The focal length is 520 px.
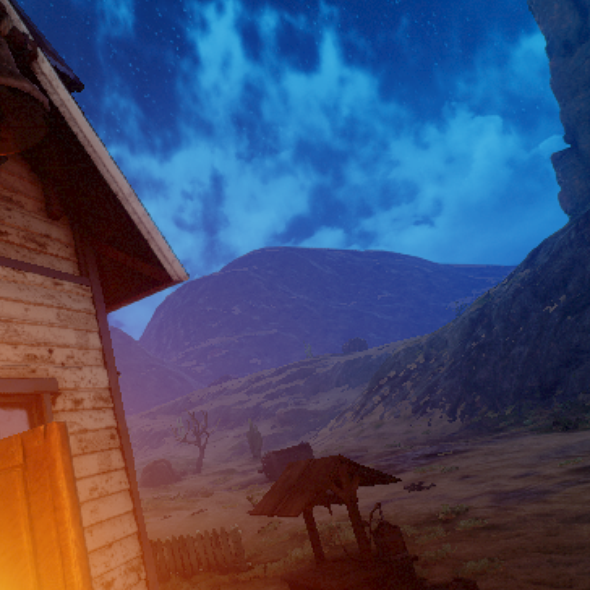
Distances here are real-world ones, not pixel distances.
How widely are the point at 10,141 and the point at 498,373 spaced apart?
38.9 metres

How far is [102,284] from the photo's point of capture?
20.7 feet

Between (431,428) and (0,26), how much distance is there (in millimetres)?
36956

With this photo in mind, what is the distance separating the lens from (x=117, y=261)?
6.15m

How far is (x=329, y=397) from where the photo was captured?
257ft

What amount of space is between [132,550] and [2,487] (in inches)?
113

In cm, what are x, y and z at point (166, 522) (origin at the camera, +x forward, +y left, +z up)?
(2004, 525, -908)

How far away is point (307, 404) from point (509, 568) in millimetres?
69293

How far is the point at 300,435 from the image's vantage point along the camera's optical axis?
67154mm

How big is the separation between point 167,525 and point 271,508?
13615 mm

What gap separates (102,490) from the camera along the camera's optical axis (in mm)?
4802

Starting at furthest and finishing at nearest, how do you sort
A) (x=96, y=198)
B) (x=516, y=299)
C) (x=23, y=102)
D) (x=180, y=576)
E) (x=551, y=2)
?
(x=551, y=2)
(x=516, y=299)
(x=180, y=576)
(x=96, y=198)
(x=23, y=102)

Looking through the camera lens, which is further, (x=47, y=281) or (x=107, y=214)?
(x=107, y=214)

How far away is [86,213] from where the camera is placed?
5.81m

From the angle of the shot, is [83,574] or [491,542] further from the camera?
[491,542]

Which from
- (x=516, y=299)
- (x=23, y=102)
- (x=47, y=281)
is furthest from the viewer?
(x=516, y=299)

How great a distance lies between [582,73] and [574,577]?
59694mm

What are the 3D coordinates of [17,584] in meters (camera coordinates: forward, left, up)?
(2.36, 1.38, -1.43)

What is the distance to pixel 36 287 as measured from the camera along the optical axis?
4.87 m

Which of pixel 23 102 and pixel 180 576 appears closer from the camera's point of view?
pixel 23 102

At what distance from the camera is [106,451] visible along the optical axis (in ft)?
16.6

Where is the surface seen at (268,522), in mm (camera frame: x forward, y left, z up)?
(17165, 1027, -7515)

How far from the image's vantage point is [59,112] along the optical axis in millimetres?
5150
